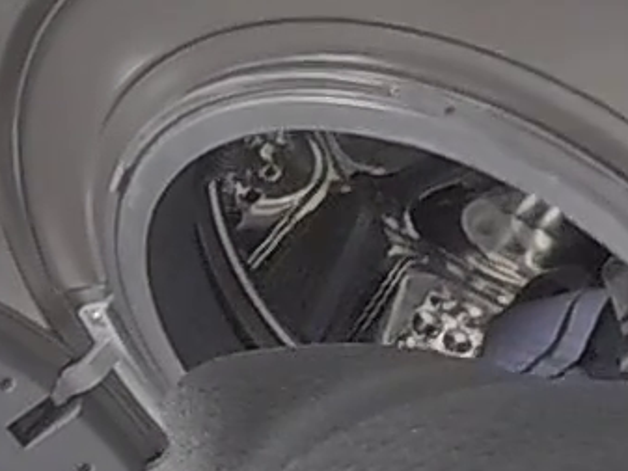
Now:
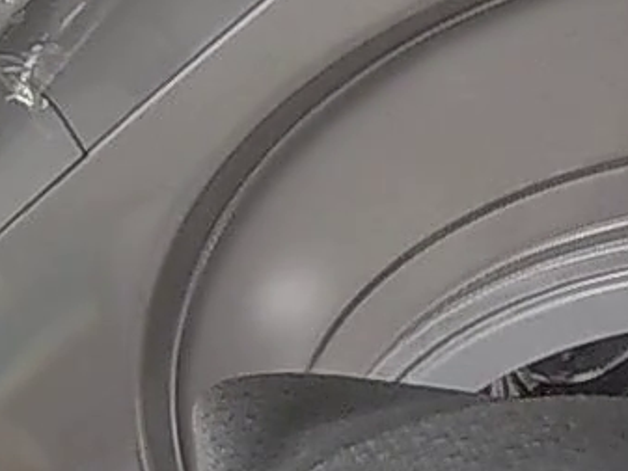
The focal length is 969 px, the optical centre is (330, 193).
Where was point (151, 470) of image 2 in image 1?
[0, 193]
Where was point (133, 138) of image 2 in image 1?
out of view
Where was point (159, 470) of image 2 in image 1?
[5, 193]
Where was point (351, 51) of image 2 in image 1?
out of view
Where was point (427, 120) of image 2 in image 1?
out of view
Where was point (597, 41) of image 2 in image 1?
out of view
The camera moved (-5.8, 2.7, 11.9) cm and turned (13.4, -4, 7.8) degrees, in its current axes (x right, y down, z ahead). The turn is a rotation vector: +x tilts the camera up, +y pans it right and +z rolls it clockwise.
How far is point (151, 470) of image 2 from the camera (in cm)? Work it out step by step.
In image 1: (0, 193)
Lens distortion: too large to triangulate
Depth ≈ 34.8 cm
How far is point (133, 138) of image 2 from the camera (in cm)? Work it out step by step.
In image 1: out of view, so can't triangulate
Depth ≈ 25.6 cm
